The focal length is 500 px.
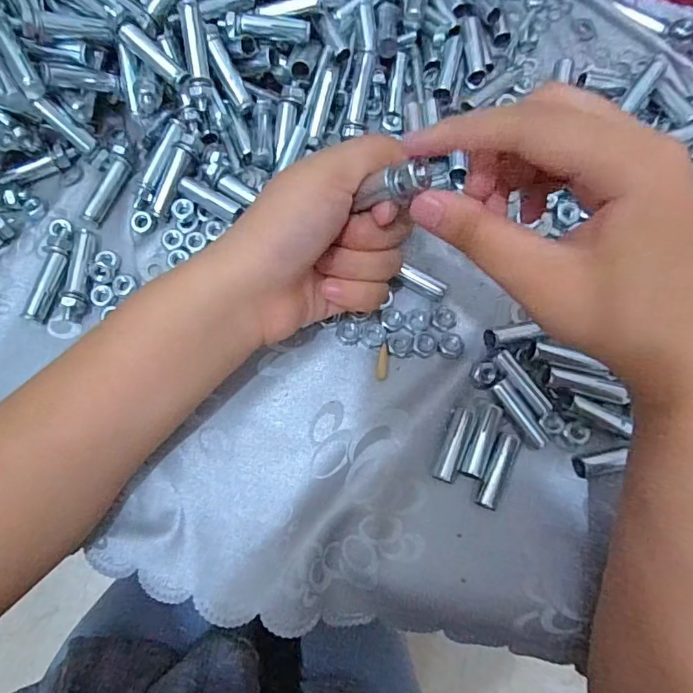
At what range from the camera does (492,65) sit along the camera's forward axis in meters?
0.34

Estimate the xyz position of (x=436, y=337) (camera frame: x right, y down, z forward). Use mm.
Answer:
(48, -5, 288)

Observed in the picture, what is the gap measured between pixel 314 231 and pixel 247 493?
5.46 inches

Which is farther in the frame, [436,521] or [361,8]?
[361,8]

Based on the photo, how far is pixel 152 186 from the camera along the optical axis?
11.15 inches

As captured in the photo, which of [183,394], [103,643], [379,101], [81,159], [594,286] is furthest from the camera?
[103,643]

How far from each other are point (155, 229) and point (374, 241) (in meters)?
0.14

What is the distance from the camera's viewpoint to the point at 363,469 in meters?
0.26

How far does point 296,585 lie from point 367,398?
10.1 cm

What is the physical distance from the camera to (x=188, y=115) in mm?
290

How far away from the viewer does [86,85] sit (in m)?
0.28

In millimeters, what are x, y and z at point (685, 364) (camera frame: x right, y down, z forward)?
(110, 6, 181)

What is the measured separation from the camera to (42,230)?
10.82 inches

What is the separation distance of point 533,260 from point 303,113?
18.8 centimetres

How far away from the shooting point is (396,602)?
256 mm

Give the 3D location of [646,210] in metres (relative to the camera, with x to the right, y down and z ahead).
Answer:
(0.091, -0.042, 0.169)

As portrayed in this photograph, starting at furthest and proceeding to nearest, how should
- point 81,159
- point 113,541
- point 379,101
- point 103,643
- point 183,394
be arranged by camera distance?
point 103,643 > point 379,101 > point 81,159 > point 113,541 > point 183,394

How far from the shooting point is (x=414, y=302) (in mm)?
293

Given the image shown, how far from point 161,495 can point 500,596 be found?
0.18m

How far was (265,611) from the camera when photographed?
0.767ft

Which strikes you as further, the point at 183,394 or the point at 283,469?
the point at 283,469

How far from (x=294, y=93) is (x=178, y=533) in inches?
10.14

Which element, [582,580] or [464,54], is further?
[464,54]
